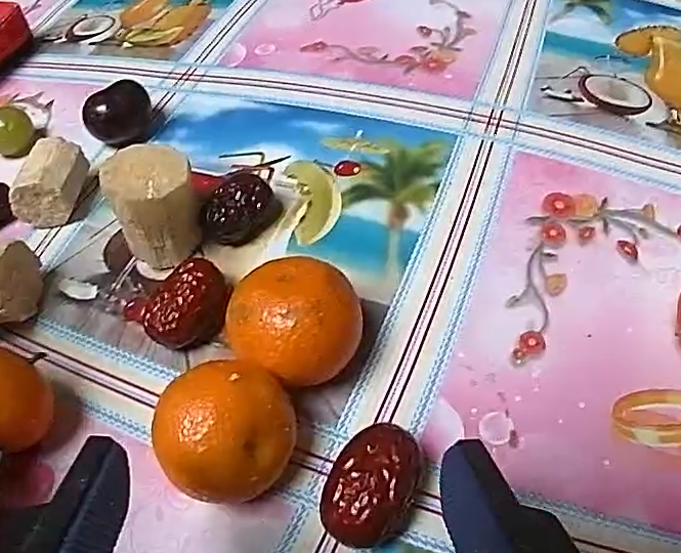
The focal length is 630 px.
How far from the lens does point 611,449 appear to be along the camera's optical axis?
0.528ft

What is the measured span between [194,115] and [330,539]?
0.191 meters

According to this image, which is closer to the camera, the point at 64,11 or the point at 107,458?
the point at 107,458

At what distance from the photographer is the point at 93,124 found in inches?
9.79

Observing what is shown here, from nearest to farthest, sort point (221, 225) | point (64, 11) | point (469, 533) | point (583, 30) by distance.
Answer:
point (469, 533) < point (221, 225) < point (583, 30) < point (64, 11)

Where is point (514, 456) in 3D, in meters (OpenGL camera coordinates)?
(0.048, -0.049, -0.163)

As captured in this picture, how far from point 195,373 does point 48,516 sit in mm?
73

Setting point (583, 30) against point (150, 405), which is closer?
point (150, 405)

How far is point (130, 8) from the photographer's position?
13.66 inches

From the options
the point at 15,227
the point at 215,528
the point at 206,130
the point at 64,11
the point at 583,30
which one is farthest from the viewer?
the point at 64,11

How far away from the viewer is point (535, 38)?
283mm

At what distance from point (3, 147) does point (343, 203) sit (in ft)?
0.537

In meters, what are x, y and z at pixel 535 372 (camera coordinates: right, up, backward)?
(0.058, -0.028, -0.179)

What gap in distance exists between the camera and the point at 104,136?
0.823ft

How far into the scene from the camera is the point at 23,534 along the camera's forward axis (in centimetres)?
7.8

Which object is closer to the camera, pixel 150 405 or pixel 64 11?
pixel 150 405

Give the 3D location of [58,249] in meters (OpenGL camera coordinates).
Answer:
(-0.108, 0.011, -0.226)

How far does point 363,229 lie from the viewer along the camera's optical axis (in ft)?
0.716

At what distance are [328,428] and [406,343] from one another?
0.036 meters

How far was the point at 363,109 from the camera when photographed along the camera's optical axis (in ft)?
0.844

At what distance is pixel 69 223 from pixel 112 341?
0.065 m

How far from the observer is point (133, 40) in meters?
0.320

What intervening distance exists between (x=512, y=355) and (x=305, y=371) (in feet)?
0.208
